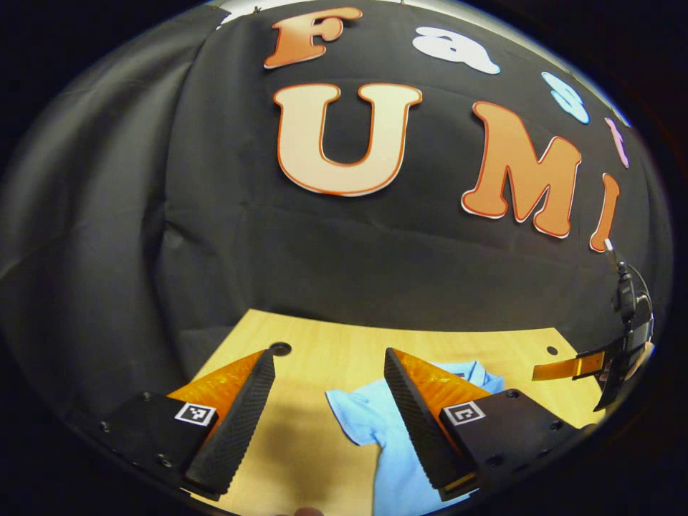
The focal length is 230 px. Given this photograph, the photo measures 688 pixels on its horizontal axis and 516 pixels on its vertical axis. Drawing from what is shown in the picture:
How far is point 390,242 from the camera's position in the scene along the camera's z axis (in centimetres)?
46.8

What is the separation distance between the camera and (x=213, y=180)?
1.583ft

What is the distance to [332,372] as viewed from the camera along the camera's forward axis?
1.441ft

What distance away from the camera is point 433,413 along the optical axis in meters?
0.07

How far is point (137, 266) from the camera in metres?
0.43

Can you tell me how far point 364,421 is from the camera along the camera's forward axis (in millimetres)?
308

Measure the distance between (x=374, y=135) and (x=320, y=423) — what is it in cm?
61.7

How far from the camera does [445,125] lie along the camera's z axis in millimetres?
360

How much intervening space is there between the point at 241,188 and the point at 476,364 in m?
0.76

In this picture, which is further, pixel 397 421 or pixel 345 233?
pixel 345 233

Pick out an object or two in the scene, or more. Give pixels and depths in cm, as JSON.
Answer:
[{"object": "spread sleeve", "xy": [358, 412], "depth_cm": 33.1}]

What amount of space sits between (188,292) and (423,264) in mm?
659

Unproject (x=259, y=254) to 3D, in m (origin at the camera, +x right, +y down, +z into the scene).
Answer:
(-0.208, -0.010, 0.539)

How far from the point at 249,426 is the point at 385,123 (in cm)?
51.4

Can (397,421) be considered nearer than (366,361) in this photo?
Yes

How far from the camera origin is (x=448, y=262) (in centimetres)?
47.2

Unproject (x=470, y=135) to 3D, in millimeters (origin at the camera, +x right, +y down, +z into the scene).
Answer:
(266, -285, 357)
